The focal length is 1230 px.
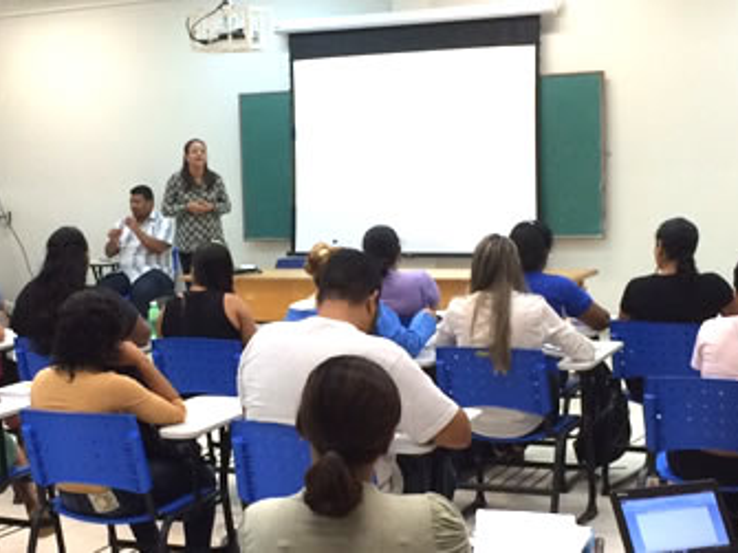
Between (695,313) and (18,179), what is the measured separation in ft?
26.2

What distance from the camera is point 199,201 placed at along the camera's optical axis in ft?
30.5

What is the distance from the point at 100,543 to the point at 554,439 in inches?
73.8

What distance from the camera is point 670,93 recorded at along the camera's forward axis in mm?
8701

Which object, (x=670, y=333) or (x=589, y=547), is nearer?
(x=589, y=547)

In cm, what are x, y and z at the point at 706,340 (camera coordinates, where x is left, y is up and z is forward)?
(-113, -21, 424)

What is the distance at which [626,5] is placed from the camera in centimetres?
873

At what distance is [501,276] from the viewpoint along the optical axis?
4685mm

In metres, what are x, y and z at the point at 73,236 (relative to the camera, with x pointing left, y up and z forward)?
(1.28, 0.17, 5.26)

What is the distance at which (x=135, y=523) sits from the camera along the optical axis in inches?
151

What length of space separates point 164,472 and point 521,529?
1.72m

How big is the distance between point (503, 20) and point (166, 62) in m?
3.28

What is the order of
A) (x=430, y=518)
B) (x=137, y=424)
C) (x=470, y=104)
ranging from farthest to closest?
(x=470, y=104), (x=137, y=424), (x=430, y=518)

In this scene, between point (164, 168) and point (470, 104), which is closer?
point (470, 104)

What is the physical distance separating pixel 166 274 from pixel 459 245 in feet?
7.18

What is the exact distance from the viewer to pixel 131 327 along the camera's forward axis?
4381mm

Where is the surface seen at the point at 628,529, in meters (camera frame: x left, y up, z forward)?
(-0.47, -0.46, 2.28)

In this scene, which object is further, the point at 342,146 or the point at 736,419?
the point at 342,146

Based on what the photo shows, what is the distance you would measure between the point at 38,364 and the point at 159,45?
6.08m

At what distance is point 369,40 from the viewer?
30.5 ft

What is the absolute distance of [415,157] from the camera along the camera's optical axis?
9304 mm

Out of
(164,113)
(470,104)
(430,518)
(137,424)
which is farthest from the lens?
(164,113)

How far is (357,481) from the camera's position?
2243 mm
